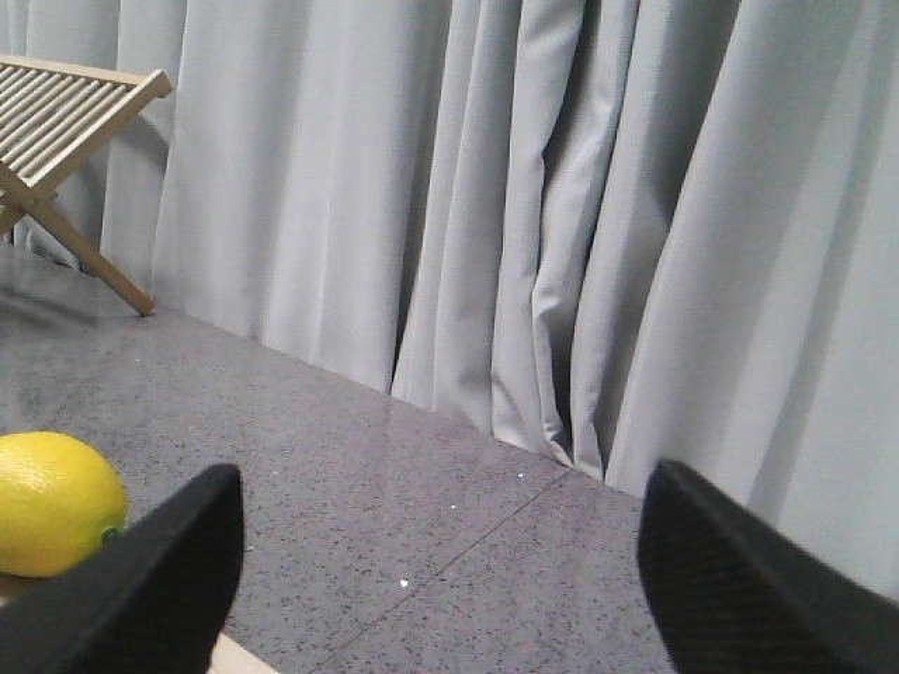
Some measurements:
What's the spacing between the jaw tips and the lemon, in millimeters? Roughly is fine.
259
